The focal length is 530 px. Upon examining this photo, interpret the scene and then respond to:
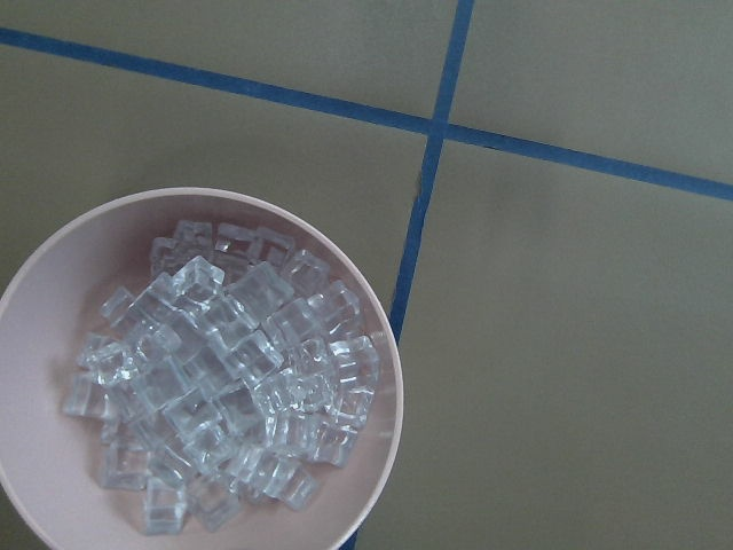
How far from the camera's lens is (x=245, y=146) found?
1.110ft

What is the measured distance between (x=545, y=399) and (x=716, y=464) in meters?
0.126

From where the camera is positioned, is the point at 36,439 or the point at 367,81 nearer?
the point at 36,439

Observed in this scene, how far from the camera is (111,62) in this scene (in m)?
0.334

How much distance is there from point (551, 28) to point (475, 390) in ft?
0.781

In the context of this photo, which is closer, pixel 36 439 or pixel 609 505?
pixel 36 439

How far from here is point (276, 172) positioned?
0.339 metres

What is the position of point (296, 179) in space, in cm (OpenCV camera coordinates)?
(-4.6, -6.0, 34.0)

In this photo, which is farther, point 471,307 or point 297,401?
point 471,307

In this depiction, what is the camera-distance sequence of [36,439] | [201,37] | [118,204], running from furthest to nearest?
[201,37] → [36,439] → [118,204]

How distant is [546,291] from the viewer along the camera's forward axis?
1.137ft

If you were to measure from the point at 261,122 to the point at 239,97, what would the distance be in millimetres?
20

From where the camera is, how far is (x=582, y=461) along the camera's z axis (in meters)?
0.354

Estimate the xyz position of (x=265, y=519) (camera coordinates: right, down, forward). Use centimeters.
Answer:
(-5.9, 14.2, 30.4)

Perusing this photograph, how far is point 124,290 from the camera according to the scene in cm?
30.9

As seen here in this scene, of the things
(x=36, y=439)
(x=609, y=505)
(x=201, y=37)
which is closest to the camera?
(x=36, y=439)

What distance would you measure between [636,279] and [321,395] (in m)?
0.218

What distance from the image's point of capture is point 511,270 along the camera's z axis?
346 millimetres

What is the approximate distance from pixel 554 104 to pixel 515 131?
0.098 feet

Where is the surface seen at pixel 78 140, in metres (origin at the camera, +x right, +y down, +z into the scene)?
(-0.184, -0.085, 0.337)

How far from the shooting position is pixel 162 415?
293mm

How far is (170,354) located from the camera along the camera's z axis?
0.950ft

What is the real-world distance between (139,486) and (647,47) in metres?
0.410
